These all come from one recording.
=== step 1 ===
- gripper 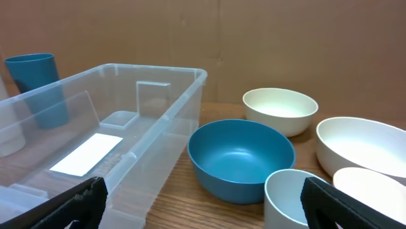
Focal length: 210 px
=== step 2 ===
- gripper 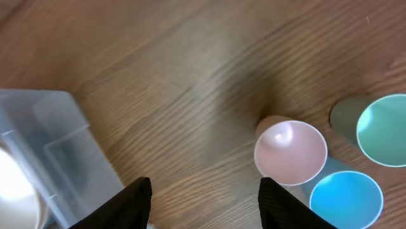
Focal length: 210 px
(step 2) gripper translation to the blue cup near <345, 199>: Right: 18.2 centimetres; down: 13.3 centimetres; forward: 11.9 centimetres.
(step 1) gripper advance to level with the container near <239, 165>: 23.2 centimetres.
